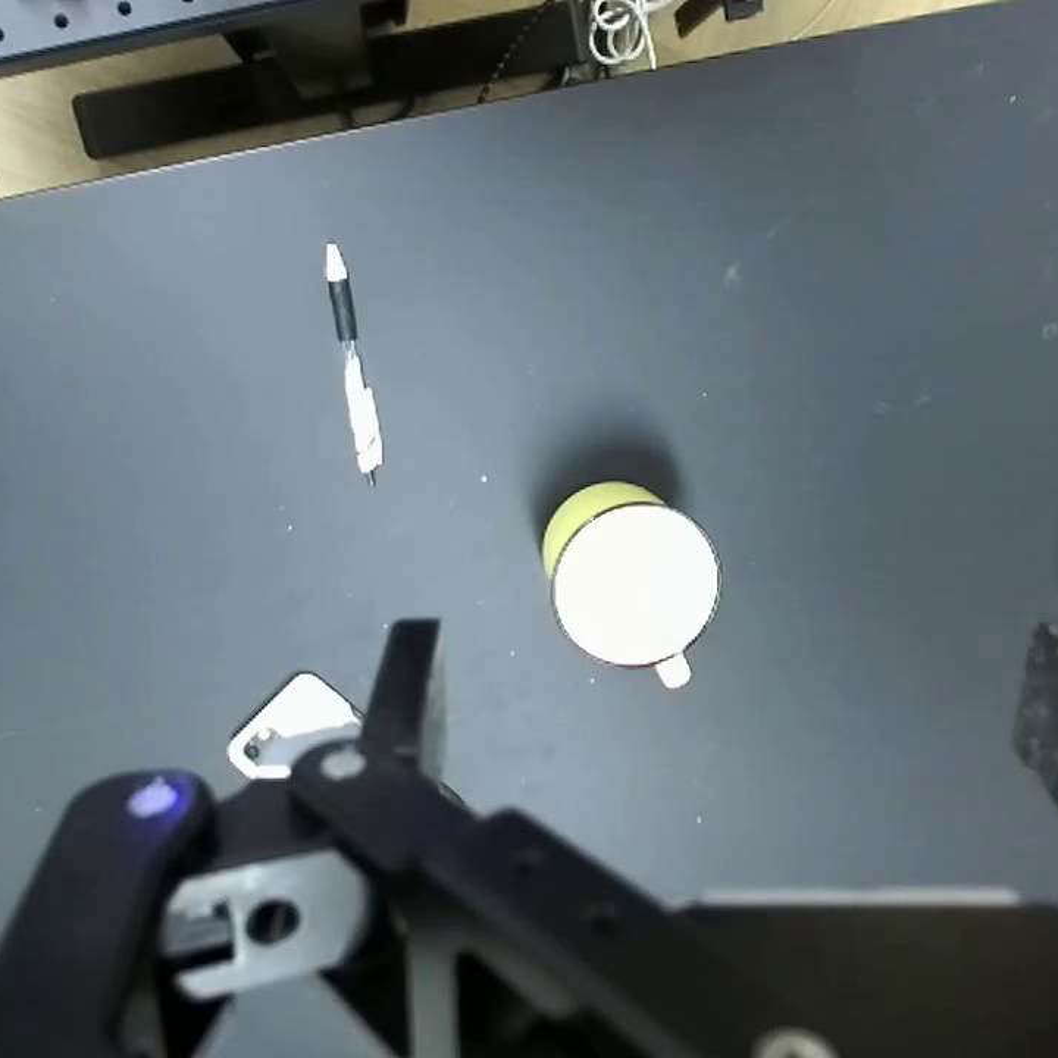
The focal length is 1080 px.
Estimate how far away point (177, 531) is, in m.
0.644
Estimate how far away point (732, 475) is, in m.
0.678
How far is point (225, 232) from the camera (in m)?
0.604
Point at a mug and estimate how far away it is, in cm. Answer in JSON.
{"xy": [634, 584], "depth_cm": 59.1}
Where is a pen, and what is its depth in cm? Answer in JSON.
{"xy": [353, 369], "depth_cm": 63.0}
